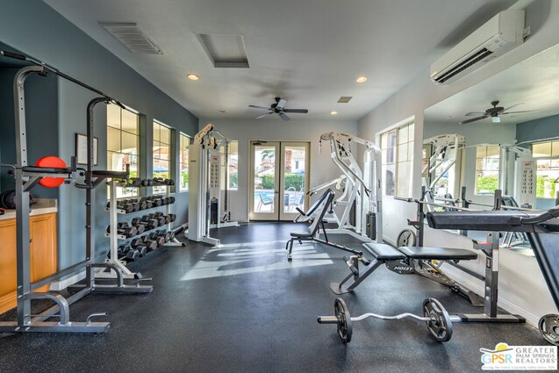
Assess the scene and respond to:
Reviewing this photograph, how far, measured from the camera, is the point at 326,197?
392cm

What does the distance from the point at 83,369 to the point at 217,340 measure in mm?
824

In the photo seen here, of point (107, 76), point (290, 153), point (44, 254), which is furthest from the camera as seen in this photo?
point (290, 153)

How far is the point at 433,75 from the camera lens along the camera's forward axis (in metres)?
2.90

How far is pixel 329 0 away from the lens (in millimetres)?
2159

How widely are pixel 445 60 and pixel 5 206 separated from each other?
4.57 m

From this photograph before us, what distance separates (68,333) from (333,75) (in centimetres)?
419

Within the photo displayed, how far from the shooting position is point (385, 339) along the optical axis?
1.89 metres

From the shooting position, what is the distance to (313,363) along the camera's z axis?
5.33 ft

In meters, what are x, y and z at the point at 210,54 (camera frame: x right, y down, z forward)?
(-0.92, -1.75, 3.28)

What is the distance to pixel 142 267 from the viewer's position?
3.40 m

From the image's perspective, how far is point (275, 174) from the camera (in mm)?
7039

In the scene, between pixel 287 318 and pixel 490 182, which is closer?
pixel 287 318

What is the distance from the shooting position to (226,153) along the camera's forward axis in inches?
248

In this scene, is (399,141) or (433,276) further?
(399,141)

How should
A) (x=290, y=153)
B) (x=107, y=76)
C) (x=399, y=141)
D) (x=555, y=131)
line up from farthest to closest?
(x=290, y=153), (x=399, y=141), (x=107, y=76), (x=555, y=131)

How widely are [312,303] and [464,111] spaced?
2815 millimetres

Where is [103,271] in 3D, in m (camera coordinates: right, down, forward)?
(-2.17, 1.05, 3.05)

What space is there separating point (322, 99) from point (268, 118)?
2106mm

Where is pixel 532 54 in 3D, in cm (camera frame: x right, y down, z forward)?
(211, -110, 205)

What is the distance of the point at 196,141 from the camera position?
182 inches

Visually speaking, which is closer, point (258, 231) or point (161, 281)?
point (161, 281)

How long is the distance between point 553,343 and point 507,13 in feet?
8.54
